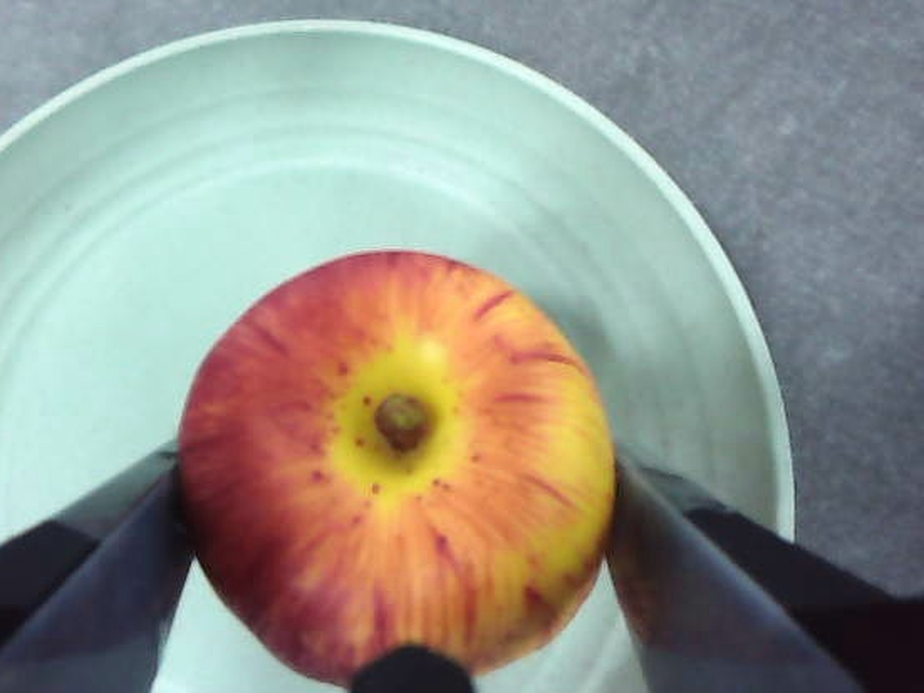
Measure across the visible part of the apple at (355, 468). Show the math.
Actual span ≈ 6.3 cm
Opposite edges: (181, 484), (610, 446)
Apparent span = √((610 − 181)² + (484 − 446)²) = 431 px
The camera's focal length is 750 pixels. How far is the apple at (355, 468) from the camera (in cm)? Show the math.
Distance from the camera = focal length × actual span / apparent span = 750 × 6.3 / 431 = 11.0 cm
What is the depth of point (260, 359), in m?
0.11
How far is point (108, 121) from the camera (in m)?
0.20
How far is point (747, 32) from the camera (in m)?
0.19
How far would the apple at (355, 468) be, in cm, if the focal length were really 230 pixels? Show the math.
Distance from the camera = focal length × actual span / apparent span = 230 × 6.3 / 431 = 3.4 cm
